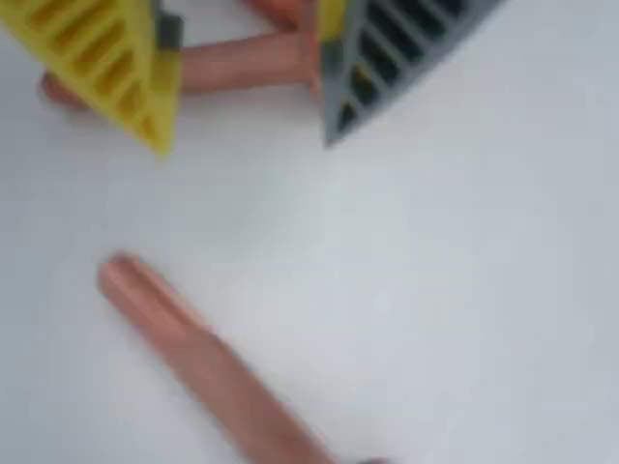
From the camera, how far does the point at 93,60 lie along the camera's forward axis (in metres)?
0.070

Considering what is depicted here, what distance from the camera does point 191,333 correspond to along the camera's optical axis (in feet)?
0.507

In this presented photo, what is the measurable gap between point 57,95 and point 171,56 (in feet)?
0.207

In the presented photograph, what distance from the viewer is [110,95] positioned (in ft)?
0.252

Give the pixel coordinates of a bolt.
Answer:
[242, 62]

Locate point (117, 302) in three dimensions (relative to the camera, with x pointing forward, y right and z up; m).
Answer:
(0.152, -0.063, -0.026)

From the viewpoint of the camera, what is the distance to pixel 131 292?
15.1 centimetres

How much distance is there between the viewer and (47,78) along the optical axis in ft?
0.417

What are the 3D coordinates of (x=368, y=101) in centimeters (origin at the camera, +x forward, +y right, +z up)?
(8.4, 1.3, 2.4)

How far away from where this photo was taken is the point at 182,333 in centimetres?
15.3

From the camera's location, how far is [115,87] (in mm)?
77

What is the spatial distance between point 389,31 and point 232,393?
0.131m

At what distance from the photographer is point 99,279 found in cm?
15.2
